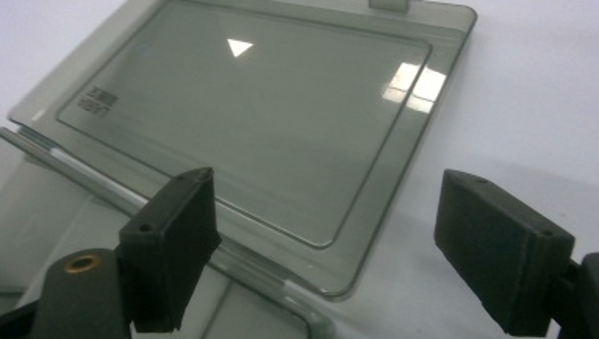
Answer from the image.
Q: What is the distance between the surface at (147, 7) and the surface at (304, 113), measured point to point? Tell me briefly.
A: Around 6.1 inches.
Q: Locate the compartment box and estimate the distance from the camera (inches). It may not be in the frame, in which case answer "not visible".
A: (57, 236), 6.6 inches
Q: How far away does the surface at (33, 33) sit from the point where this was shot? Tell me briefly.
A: 10.4 inches, roughly.
